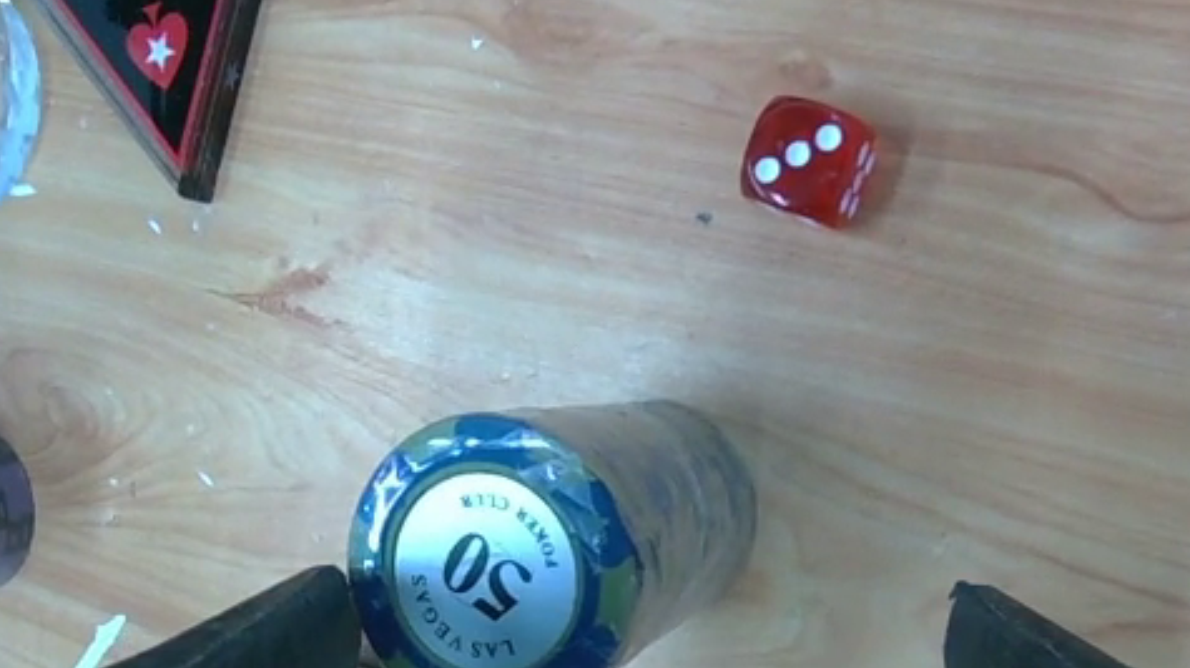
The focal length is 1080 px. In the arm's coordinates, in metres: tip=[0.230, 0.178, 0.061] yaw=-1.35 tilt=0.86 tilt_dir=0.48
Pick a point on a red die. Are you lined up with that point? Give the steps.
Red die: at (807, 156)
Where the gripper would land if lowered straight down: (646, 596)
Offset right in the picture ≈ 0.017 m
Offset up in the picture ≈ 0.065 m
Picture right, in the arm's axes = (cos(yaw), sin(yaw)) = (cos(-1.35), sin(-1.35)) = (0.219, -0.976)
Picture up, in the arm's axes = (-sin(yaw), cos(yaw)) = (0.976, 0.219)
Move = offset right × picture right + offset up × picture up = 0.017 × (0.219, -0.976) + 0.065 × (0.976, 0.219) = (0.067, -0.002) m
Goal = tip + move = (0.230, 0.178) + (0.067, -0.002) = (0.297, 0.176) m
Length of the move = √(0.067² + (-0.002)²) = 0.067 m
Lined up (within 0.02 m)? 0.067 ≥ 0.02, so no
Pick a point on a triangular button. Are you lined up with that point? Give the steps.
Triangular button: at (164, 8)
Where the gripper would land if lowered straight down: (646, 596)
Offset right in the picture ≈ -0.114 m
Offset up in the picture ≈ 0.107 m
Picture right, in the arm's axes = (cos(yaw), sin(yaw)) = (cos(-1.35), sin(-1.35)) = (0.219, -0.976)
Picture up, in the arm's axes = (-sin(yaw), cos(yaw)) = (0.976, 0.219)
Move = offset right × picture right + offset up × picture up = -0.114 × (0.219, -0.976) + 0.107 × (0.976, 0.219) = (0.079, 0.135) m
Goal = tip + move = (0.230, 0.178) + (0.079, 0.135) = (0.309, 0.313) m
Length of the move = √(0.079² + 0.135²) = 0.156 m
Lined up (within 0.02 m)? 0.156 ≥ 0.02, so no
